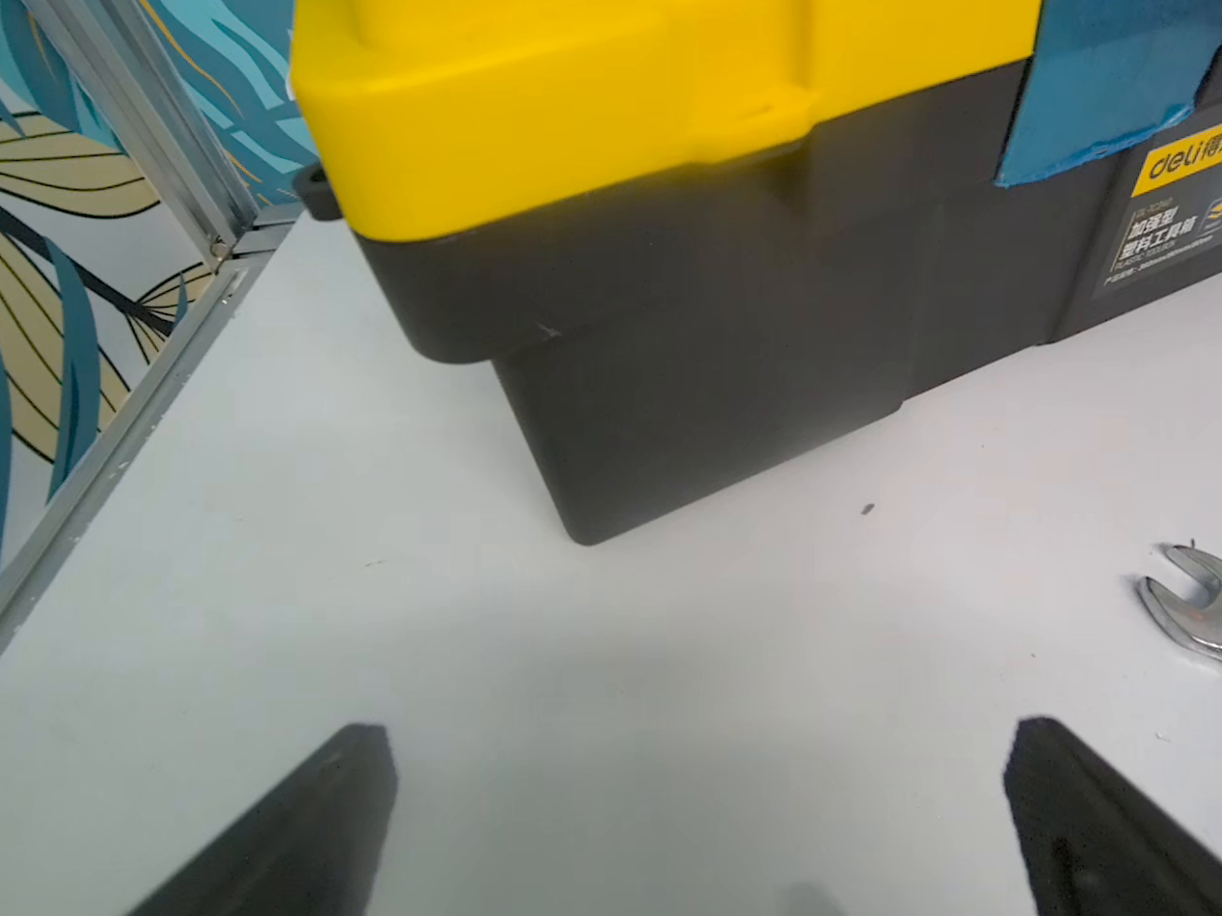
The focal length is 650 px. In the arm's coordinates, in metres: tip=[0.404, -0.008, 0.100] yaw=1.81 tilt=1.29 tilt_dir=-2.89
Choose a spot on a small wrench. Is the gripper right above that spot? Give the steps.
Small wrench: pixel (1221, 629)
Where the gripper would land: (718, 887)
Gap right in the picture ≈ 0.143 m
Gap up in the picture ≈ 0.052 m
Picture right, in the arm's axes = (cos(yaw), sin(yaw)) = (cos(1.81), sin(1.81)) = (-0.237, 0.972)
Picture up, in the arm's axes = (-sin(yaw), cos(yaw)) = (-0.972, -0.237)
Move = gap right × picture right + gap up × picture up = 0.143 × (-0.237, 0.972) + 0.052 × (-0.972, -0.237) = (-0.084, 0.127) m
New position = tip + move = (0.404, -0.008) + (-0.084, 0.127) = (0.320, 0.119) m
Length of the move = √((-0.084)² + 0.127²) = 0.152 m
Lined up (within 0.02 m)? 0.152 ≥ 0.02, so no
